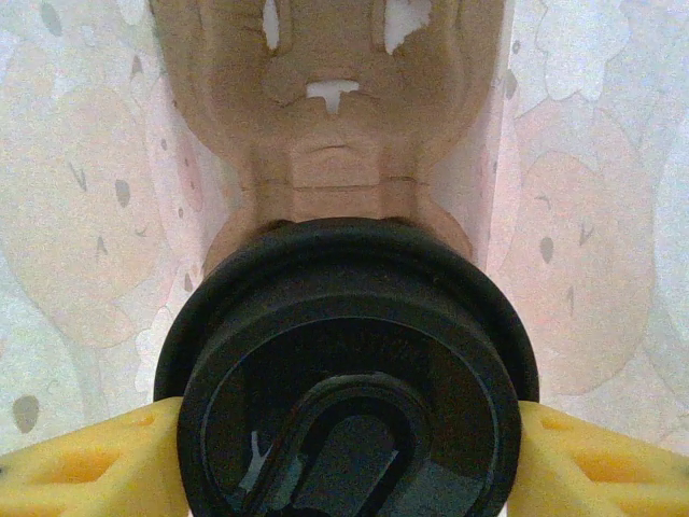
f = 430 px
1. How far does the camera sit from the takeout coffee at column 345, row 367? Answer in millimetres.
roughly 78 mm
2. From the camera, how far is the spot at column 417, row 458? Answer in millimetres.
roughly 81 mm
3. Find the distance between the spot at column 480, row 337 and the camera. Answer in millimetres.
roughly 78 mm
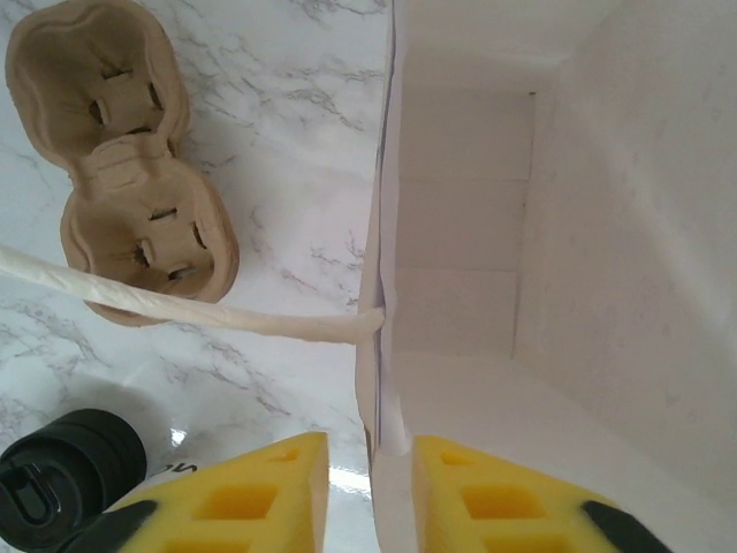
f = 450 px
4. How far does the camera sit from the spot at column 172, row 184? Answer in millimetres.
roughly 310 mm
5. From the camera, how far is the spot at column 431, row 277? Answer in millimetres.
roughly 358 mm
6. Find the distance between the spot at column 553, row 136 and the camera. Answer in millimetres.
roughly 315 mm
